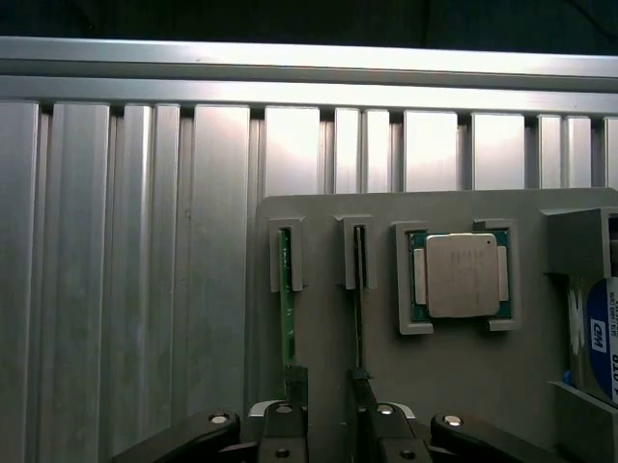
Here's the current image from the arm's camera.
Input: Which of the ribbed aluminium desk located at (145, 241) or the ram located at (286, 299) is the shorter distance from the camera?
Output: The ram
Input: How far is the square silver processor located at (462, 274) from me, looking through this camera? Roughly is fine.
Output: Roughly 19 centimetres
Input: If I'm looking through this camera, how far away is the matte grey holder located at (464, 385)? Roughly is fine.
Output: Roughly 21 centimetres
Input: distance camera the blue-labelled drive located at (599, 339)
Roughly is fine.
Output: Roughly 18 centimetres
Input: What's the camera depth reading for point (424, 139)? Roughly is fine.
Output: Roughly 22 centimetres
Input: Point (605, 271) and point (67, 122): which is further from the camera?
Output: Point (67, 122)
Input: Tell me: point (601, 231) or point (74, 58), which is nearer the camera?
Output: Point (601, 231)
